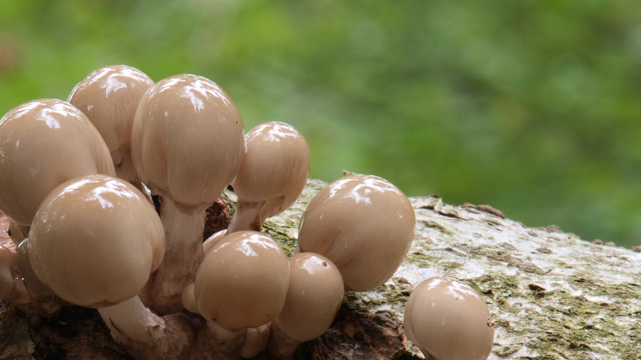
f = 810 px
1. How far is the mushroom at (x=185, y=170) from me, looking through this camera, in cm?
15.2cm or so.
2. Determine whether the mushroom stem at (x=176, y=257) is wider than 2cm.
no
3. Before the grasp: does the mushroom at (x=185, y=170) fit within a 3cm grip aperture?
yes
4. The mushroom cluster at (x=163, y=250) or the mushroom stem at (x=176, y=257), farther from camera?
I'd go with the mushroom stem.
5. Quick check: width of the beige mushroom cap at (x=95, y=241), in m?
Somewhere near 0.022m.
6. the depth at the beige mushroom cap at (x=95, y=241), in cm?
That's 13.3cm.
